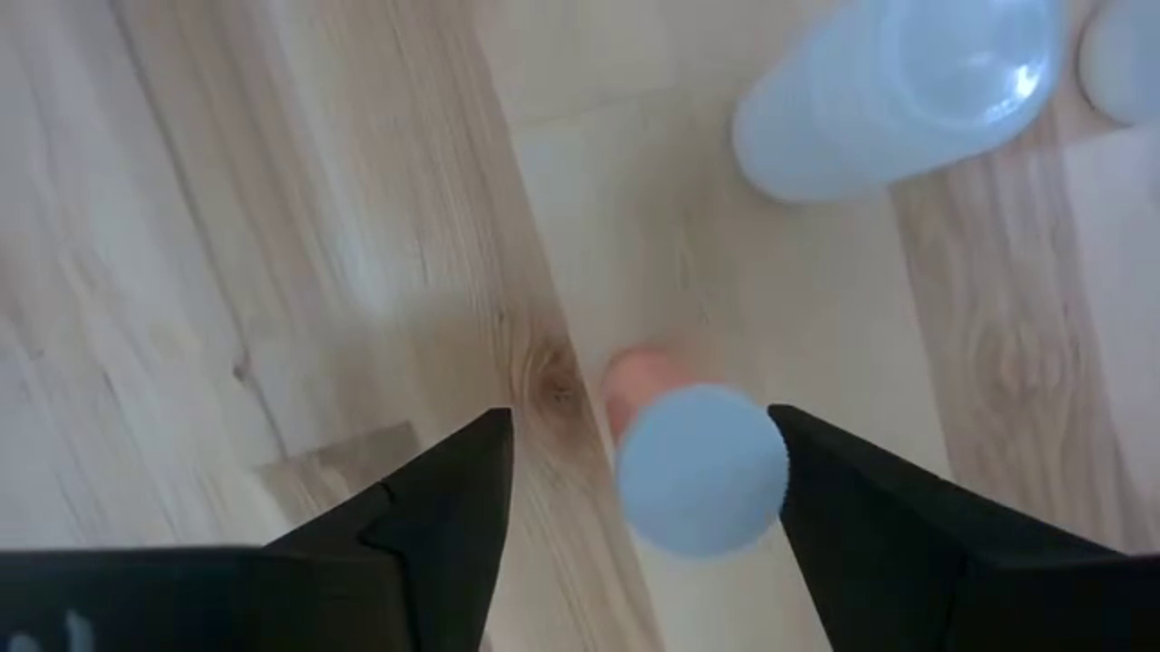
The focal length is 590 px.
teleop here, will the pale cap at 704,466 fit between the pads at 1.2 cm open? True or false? False
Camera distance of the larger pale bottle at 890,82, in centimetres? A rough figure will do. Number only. 9
